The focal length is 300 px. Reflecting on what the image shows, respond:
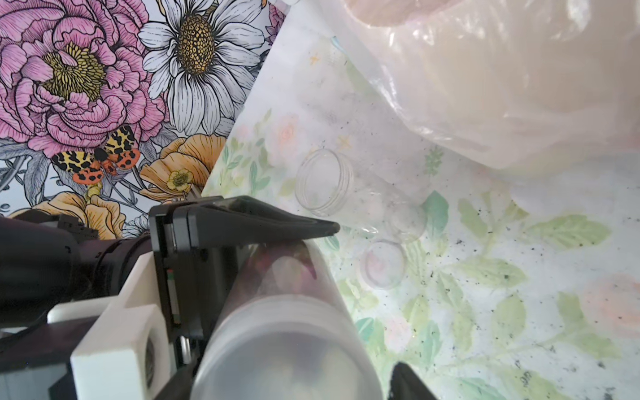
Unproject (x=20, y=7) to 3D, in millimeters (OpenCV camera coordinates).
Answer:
(-451, -270, 415)

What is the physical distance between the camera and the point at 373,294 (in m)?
0.393

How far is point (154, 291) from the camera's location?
145mm

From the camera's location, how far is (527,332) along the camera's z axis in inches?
11.69

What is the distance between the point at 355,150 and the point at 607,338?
0.314 metres

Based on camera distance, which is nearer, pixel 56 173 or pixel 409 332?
pixel 409 332

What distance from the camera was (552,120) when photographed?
0.132m

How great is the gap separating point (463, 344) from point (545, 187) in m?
0.165

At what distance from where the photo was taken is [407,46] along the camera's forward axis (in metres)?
0.127

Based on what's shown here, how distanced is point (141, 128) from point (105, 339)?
0.611 m

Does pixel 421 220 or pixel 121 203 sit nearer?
pixel 421 220

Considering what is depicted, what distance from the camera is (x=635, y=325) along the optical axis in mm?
260

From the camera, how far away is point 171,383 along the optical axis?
80 mm

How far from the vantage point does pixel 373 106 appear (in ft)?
1.488

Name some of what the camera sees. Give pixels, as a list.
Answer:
- lid [287, 392]

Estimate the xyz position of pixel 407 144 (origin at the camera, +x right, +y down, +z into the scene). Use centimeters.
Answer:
(11.2, -6.7, 40.8)

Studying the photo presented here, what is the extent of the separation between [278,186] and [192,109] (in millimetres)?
273

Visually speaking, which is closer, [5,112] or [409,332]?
[409,332]
